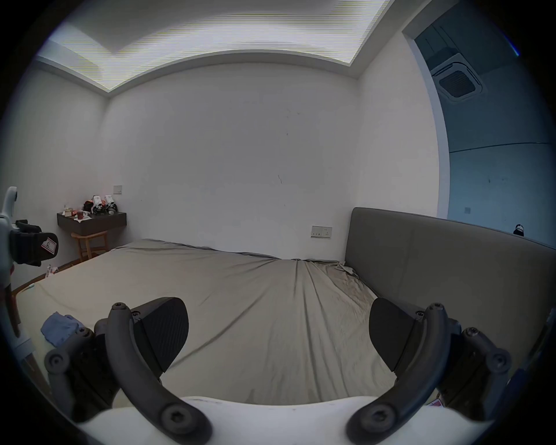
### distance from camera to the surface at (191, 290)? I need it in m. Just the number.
0.72

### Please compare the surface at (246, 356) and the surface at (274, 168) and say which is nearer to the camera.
surface at (246, 356)

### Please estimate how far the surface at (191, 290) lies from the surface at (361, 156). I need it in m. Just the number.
1.60

